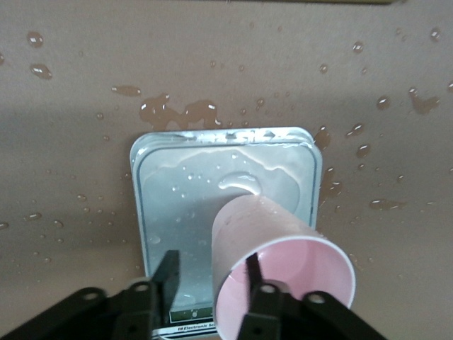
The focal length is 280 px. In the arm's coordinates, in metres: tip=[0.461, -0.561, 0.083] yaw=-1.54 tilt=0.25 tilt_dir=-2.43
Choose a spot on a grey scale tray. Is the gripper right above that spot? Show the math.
Grey scale tray: pixel (170, 205)
Where the gripper would land: (211, 276)
Error right in the picture ≈ -0.025 m
Error up in the picture ≈ 0.027 m
Picture right, in the arm's axes = (cos(yaw), sin(yaw)) = (cos(-1.54), sin(-1.54)) = (0.031, -1.000)
Picture up, in the arm's axes = (-sin(yaw), cos(yaw)) = (1.000, 0.031)
Move = error right × picture right + error up × picture up = -0.025 × (0.031, -1.000) + 0.027 × (1.000, 0.031) = (0.026, 0.026) m
New position = tip + move = (0.461, -0.561) + (0.026, 0.026) = (0.487, -0.535) m
Length of the move = √(0.026² + 0.026²) = 0.037 m
Lined up (within 0.02 m)? 0.037 ≥ 0.02, so no
